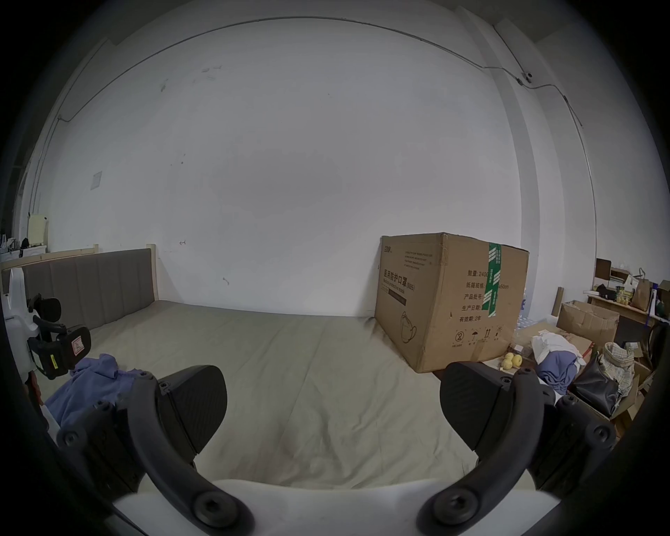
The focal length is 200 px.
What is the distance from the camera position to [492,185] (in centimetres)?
120.9

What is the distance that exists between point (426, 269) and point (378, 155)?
840 mm

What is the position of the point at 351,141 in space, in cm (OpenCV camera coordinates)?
(10.0, -78.8, 106.7)

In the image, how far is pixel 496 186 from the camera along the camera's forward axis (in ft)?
3.985

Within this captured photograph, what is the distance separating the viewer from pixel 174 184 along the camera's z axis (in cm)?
95.9

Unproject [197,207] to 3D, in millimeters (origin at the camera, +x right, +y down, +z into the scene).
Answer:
(-861, -380, 1010)

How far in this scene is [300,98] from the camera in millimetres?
986

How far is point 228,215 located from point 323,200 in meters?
0.574

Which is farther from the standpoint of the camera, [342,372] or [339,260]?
[339,260]

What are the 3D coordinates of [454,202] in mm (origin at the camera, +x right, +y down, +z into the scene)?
(845, -469, 1188)

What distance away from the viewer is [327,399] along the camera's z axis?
0.480 metres

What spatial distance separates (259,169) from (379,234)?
82.3 centimetres

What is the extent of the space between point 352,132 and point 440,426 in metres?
1.456

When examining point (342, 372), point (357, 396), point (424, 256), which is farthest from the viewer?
point (424, 256)

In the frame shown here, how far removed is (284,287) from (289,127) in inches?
39.19

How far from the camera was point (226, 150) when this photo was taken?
38.71 inches

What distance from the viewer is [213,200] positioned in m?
1.019

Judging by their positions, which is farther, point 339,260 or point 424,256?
point 339,260

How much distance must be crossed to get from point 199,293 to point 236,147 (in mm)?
957

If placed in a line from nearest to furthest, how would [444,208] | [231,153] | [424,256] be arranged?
[424,256] → [231,153] → [444,208]

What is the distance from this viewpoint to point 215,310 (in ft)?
3.364

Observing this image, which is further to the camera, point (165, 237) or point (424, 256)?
point (165, 237)

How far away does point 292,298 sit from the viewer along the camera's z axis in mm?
1153
